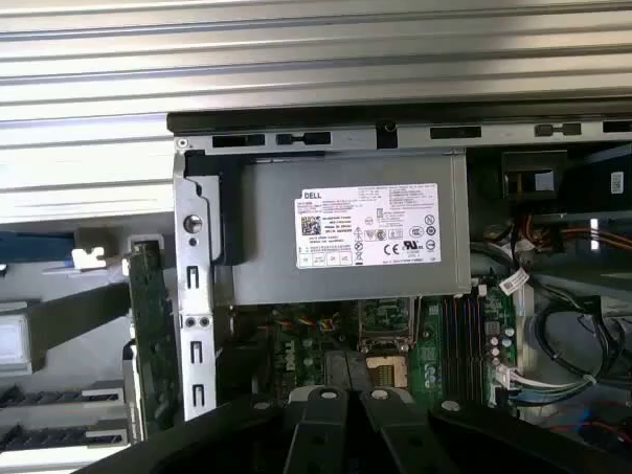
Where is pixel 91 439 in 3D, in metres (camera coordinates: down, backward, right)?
(0.175, -0.354, -0.194)

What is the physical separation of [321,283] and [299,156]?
0.225 ft

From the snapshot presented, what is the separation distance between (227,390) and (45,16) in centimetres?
38.1

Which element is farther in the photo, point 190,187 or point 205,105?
point 205,105

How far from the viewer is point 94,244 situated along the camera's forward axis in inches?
14.05

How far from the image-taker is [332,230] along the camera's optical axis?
0.223 metres

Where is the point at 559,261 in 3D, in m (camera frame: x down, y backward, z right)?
(0.021, -0.359, 0.213)

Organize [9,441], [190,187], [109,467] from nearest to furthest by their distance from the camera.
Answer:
[109,467], [190,187], [9,441]

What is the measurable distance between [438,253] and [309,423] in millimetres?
148

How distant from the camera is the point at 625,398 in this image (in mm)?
373

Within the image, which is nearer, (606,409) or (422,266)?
(422,266)

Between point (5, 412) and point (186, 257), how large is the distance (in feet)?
1.006

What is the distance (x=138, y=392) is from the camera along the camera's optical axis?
0.300 m

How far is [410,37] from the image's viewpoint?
0.373 metres

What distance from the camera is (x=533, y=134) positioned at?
0.214 metres

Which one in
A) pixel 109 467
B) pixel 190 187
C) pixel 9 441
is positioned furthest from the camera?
pixel 9 441

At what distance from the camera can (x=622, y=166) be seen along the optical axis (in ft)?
0.766

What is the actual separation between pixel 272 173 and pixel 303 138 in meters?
0.026

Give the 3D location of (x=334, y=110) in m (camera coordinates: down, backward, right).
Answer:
(-0.065, -0.211, 0.009)

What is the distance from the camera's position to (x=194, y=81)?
0.375 metres

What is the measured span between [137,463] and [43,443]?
0.370m

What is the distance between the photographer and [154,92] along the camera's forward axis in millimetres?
375

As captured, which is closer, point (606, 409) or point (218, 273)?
point (218, 273)
